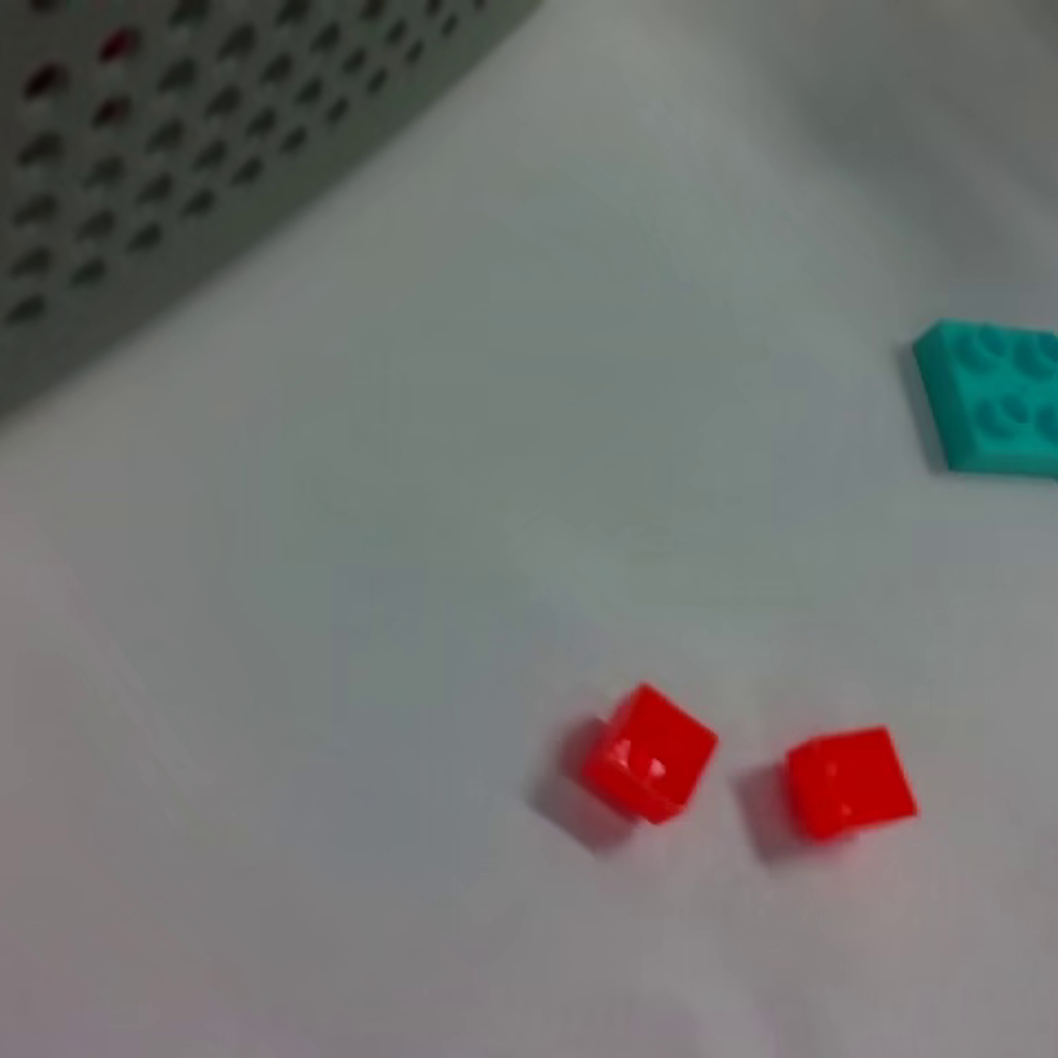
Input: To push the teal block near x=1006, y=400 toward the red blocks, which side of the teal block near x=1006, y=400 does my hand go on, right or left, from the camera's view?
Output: right
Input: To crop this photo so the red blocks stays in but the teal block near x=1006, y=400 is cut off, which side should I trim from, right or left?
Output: right
